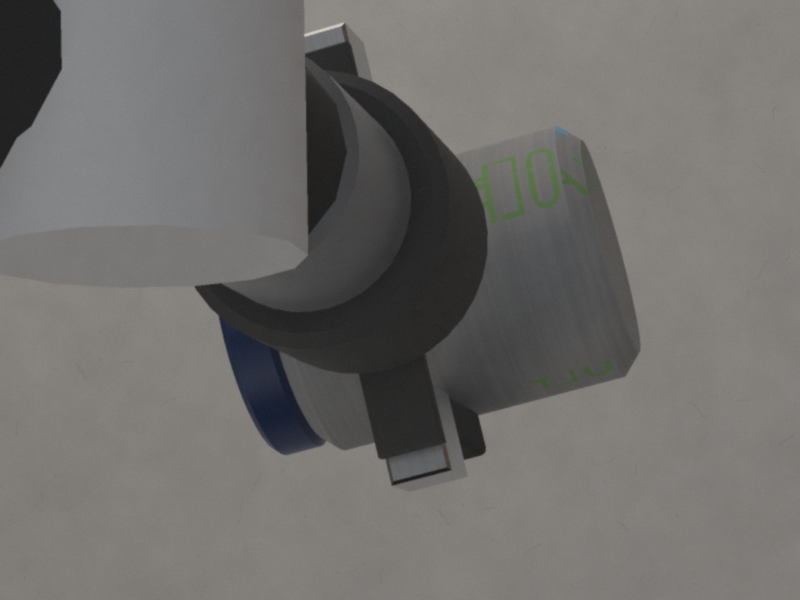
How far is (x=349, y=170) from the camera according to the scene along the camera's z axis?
0.54m

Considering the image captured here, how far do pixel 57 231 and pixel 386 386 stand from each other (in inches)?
8.74

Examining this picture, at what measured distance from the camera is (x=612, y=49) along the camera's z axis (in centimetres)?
173.0

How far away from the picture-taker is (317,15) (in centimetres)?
173.2

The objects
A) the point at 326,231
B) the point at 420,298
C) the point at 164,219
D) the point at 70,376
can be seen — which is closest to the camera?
the point at 164,219

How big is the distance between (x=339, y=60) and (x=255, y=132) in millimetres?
220

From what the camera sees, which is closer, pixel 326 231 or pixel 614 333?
pixel 326 231

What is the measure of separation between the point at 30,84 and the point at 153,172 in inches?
1.10

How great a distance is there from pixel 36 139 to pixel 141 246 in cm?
2.9

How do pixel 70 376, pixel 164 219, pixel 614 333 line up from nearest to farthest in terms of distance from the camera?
pixel 164 219, pixel 614 333, pixel 70 376

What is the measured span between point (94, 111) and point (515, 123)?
4.218ft

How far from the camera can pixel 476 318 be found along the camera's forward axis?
71.1 cm

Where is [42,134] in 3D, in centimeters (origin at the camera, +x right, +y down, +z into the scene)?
(-6.4, -3.0, 44.8)

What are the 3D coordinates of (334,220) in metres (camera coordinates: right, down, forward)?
(-0.014, -0.017, 0.541)

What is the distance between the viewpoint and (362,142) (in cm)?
54.7

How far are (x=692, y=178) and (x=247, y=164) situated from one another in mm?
1285

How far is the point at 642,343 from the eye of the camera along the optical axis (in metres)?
1.69

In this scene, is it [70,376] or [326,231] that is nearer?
[326,231]

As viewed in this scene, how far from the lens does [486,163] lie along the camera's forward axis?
0.73 m

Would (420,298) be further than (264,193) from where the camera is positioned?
Yes

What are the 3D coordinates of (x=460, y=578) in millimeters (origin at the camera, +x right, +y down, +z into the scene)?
(41, 187, 1666)

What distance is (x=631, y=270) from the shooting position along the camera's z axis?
1.70 m

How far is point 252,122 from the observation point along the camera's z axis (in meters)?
0.45
